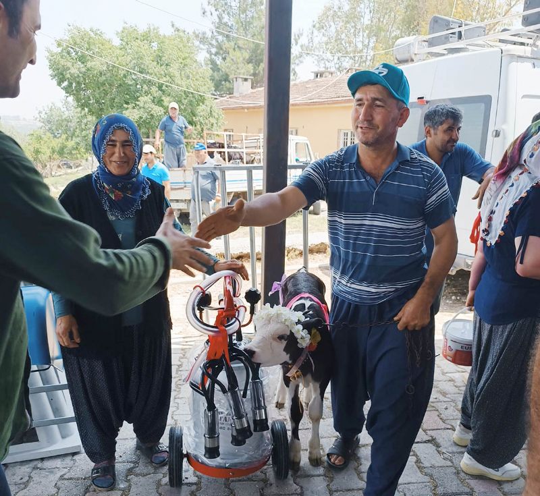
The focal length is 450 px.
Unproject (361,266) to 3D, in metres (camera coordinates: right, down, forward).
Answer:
(0.51, 0.10, 2.51)

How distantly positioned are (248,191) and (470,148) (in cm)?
213

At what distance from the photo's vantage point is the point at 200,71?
82.1 feet

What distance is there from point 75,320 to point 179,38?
25710 millimetres

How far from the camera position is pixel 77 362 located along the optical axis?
2674 millimetres

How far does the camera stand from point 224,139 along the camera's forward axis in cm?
1830

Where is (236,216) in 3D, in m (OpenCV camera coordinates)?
(-0.18, -0.16, 2.38)

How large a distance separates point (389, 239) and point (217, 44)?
160 feet

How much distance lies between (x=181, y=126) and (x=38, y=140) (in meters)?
14.6

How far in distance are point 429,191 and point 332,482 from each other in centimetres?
191

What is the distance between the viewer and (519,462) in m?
3.05

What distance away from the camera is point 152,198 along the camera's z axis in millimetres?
2734

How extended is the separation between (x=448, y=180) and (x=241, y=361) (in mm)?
2715

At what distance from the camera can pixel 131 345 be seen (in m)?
2.75

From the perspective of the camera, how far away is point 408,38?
299 inches

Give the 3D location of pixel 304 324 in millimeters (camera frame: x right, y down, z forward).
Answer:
(200, 451, 2645)

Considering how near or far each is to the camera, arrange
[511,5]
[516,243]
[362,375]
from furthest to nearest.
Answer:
[511,5]
[362,375]
[516,243]

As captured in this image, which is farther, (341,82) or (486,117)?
(341,82)

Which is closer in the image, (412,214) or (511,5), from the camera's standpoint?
(412,214)

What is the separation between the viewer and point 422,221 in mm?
2473

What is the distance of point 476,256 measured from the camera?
291 centimetres

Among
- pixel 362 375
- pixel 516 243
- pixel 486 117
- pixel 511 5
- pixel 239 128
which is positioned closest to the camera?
pixel 516 243

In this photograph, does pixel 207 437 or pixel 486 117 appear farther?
pixel 486 117
